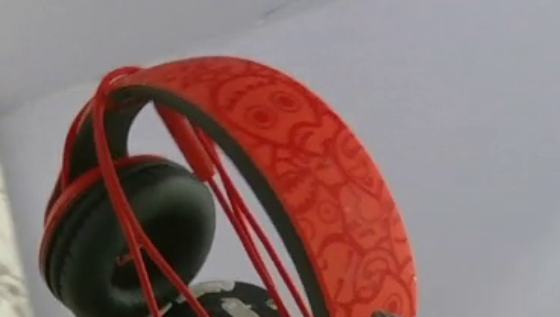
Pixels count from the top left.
[request] Is the spot at x=366, y=193 at less than 0.5 metres from the camera? Write 1 for yes and 0 for no.
[reply] 1
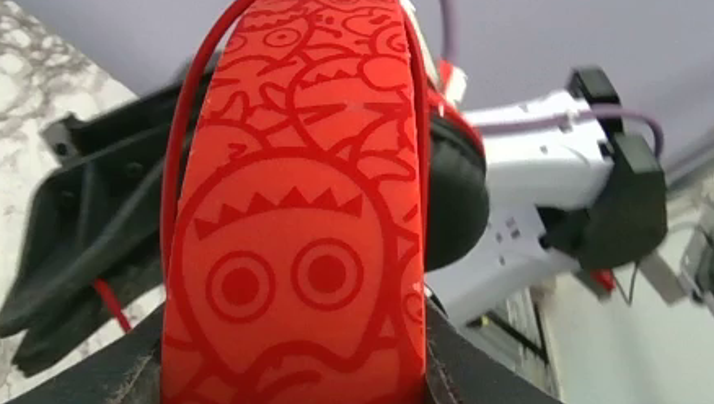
[request] Is the spot at x=691, y=321 at less than 4.5 metres from the camera? Write 1 for yes and 0 for no.
[reply] 1
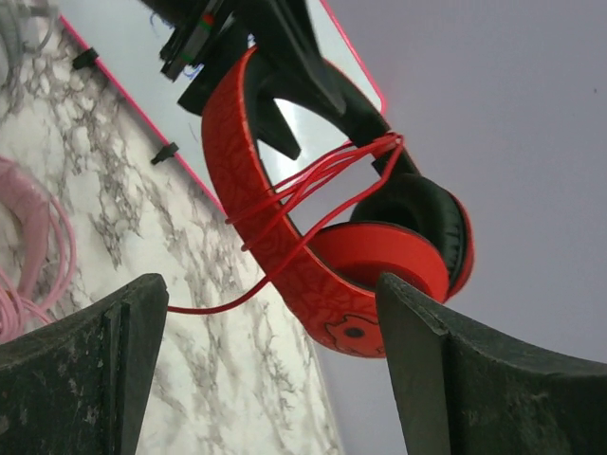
[request] Is the spot at x=256, y=27 at less than 0.1 metres from the camera? Write 1 for yes and 0 for no.
[reply] 0
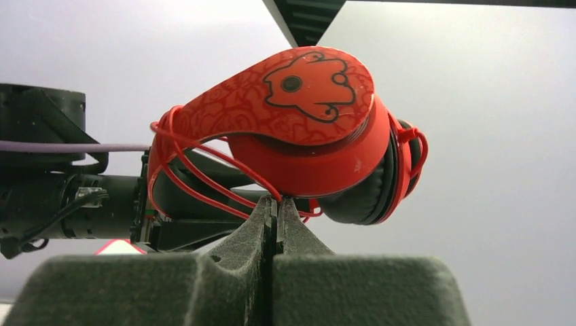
[request] Is the spot at x=431, y=100 at less than 1 metre from the camera? Write 1 for yes and 0 for no.
[reply] 1
